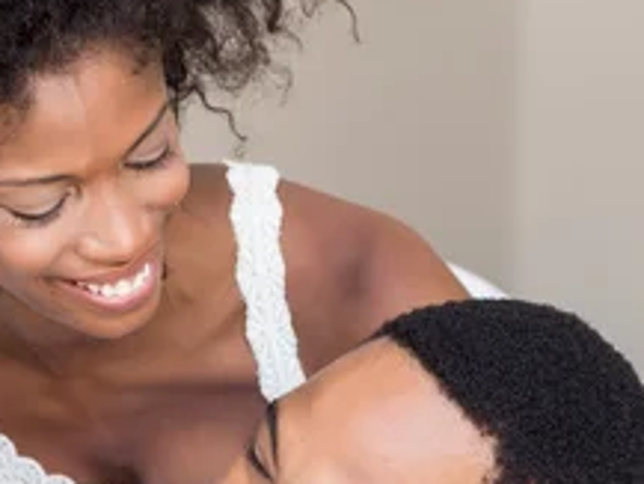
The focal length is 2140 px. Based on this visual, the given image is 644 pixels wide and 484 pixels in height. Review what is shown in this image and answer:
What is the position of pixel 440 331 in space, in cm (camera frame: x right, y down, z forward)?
(7, 5, 122)

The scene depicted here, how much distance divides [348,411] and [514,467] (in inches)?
3.8

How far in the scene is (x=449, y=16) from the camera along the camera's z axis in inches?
163

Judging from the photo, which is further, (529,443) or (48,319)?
(48,319)

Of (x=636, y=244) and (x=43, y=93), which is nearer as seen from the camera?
(x=43, y=93)

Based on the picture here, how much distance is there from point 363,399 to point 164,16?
0.96 feet

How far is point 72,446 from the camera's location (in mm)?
1578

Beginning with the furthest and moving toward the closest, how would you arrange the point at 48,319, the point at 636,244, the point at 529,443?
the point at 636,244, the point at 48,319, the point at 529,443

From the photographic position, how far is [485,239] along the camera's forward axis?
4.28 meters

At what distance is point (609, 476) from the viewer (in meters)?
1.19

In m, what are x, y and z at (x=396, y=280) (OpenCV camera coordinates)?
(0.05, 0.03, 1.47)

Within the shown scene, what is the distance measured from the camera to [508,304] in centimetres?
127

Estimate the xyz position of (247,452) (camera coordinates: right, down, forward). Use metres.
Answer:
(-0.04, 0.12, 1.24)

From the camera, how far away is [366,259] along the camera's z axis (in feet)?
4.96

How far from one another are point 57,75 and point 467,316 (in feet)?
0.92

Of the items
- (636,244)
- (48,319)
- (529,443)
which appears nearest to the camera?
(529,443)

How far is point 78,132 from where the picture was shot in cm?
126

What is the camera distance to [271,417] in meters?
1.23

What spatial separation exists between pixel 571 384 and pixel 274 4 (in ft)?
1.48

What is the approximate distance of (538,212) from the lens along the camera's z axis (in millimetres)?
4366

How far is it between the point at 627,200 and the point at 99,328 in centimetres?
302

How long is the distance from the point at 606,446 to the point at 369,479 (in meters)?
0.14
